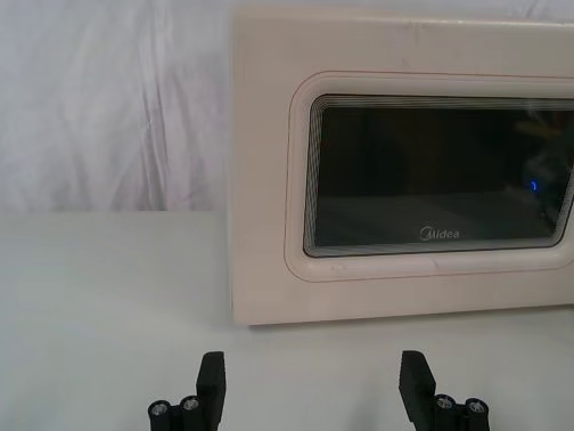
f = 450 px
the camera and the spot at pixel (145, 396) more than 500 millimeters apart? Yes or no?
no
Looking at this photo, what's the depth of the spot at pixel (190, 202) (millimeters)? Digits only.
707
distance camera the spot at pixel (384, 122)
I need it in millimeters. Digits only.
324
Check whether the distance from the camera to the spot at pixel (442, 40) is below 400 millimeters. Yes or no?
yes
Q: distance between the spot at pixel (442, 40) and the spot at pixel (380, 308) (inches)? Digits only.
8.5
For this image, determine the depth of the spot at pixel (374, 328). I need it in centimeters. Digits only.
39.7
